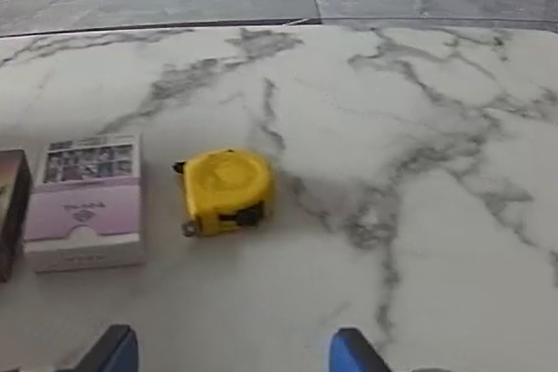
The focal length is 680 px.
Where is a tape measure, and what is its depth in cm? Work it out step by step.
Position in the image: (229, 193)
Edge pixels: (183, 197), (275, 184)
Span in pixels = √((275 − 183)² + (197 − 184)²) = 93 px
True span ≈ 5.1 cm
Distance = focal length × true span ÷ span in pixels = 680 × 5.1 ÷ 93 = 37.3 cm
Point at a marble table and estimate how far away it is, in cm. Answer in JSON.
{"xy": [474, 161], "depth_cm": 42.1}
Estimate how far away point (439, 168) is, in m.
0.416
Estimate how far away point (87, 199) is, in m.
0.366
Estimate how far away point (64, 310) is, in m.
0.340
